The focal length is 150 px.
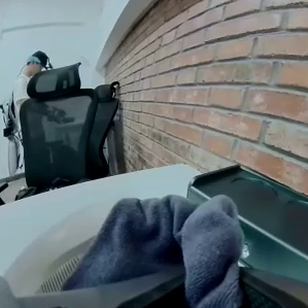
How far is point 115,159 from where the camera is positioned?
192.2 centimetres

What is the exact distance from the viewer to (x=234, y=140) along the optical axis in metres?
0.331

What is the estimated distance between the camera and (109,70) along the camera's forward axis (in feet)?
6.411

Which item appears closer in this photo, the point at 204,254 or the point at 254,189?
the point at 204,254

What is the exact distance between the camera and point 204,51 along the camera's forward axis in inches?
16.09

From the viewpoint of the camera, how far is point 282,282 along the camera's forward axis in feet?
0.141

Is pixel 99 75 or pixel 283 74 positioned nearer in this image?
pixel 283 74

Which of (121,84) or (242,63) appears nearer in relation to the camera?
(242,63)

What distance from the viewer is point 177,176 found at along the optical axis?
431 millimetres

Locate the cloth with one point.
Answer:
(178,235)

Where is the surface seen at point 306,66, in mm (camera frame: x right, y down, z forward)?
(227, -168, 169)

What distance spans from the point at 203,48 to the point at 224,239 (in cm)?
50.0

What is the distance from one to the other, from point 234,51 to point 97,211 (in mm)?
449

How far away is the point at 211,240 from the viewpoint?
0.073 meters

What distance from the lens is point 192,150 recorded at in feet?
1.624

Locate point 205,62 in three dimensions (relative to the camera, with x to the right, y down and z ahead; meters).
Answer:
(0.123, -0.263, 0.410)

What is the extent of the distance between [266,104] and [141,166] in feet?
2.790

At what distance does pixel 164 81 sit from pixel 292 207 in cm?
63.1
